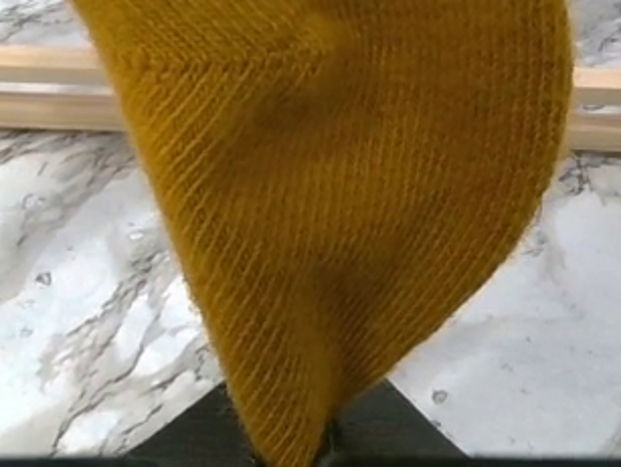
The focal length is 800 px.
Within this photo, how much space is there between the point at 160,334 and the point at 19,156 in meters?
0.126

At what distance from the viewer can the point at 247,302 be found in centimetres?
8.0

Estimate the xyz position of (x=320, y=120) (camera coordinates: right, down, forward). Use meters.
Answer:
(0.001, -0.011, 0.077)

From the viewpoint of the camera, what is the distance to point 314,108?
0.077 metres

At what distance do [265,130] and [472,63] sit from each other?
0.021 m

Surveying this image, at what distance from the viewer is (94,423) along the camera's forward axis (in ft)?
0.952

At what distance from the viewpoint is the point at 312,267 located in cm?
8.2

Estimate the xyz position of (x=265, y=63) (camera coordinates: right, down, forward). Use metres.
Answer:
(-0.004, -0.016, 0.074)

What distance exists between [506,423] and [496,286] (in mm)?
61

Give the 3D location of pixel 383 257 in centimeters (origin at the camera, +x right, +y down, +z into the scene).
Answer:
(0.8, 0.3, 8.4)

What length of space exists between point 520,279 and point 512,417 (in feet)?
0.204

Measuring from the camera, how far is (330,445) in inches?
3.29

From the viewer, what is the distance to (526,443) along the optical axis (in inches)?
10.90

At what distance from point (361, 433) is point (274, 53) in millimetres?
41

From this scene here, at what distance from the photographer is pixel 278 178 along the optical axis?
3.07 inches

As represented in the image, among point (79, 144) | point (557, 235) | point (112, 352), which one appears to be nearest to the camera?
point (112, 352)

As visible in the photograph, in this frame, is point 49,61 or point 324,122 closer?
point 324,122

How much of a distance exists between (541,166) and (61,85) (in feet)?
1.088

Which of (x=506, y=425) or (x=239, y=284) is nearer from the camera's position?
(x=239, y=284)

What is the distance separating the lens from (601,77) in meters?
0.333

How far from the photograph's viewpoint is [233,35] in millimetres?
73

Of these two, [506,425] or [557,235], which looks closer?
[506,425]

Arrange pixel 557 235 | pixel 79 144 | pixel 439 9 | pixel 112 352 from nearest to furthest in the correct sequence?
pixel 439 9
pixel 112 352
pixel 557 235
pixel 79 144
